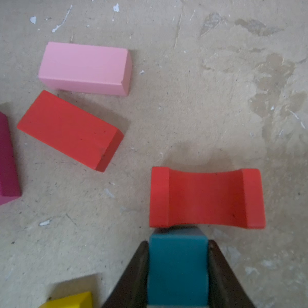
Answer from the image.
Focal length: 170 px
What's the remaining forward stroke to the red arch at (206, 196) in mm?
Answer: 17 mm
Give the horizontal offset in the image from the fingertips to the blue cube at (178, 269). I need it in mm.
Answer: right 2 mm
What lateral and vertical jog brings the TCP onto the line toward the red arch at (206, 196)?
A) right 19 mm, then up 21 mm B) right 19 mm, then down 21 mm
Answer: A
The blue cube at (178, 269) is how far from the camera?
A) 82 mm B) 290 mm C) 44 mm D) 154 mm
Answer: A
